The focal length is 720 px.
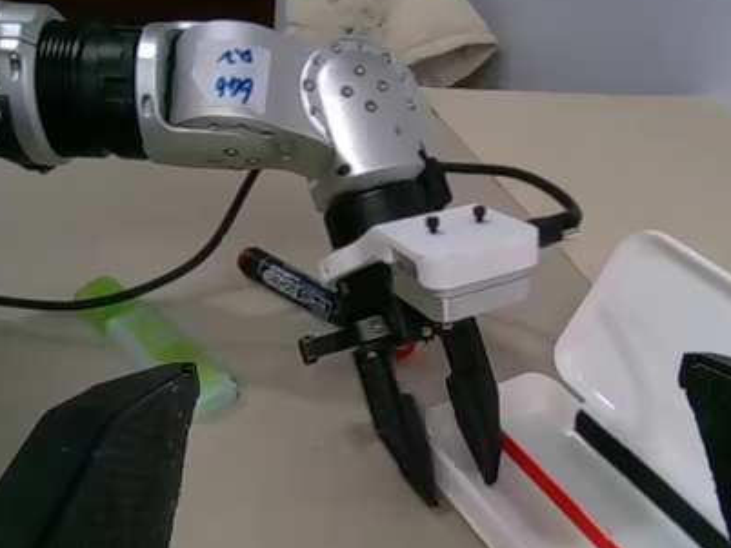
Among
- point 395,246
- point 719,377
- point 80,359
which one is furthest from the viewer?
point 80,359

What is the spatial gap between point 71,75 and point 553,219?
20.7 centimetres

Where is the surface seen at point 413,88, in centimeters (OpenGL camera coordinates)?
(2.2, 8.2, -32.3)

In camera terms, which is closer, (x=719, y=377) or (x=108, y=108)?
(x=719, y=377)

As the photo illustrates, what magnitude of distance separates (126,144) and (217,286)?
141 mm

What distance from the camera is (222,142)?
29.9 cm

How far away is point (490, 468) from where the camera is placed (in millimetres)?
305

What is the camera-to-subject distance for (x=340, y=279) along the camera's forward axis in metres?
0.307

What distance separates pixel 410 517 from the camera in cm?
30.4

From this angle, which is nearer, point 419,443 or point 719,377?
point 719,377

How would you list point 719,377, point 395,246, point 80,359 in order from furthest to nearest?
point 80,359 > point 395,246 > point 719,377

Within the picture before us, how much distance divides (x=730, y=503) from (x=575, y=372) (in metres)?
0.255

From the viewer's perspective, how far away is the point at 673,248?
0.297m

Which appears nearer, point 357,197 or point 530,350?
point 357,197

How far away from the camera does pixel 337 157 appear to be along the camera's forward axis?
304mm

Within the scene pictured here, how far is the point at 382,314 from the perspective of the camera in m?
0.308

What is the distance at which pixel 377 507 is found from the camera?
30.9cm

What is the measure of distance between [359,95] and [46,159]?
13.6 centimetres

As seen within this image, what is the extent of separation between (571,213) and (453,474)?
127 millimetres

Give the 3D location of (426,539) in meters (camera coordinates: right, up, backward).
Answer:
(0.026, -0.113, -0.294)

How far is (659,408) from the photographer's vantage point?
0.985 ft

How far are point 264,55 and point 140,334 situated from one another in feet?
0.571

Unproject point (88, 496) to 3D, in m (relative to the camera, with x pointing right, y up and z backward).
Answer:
(-0.026, -0.021, -0.066)
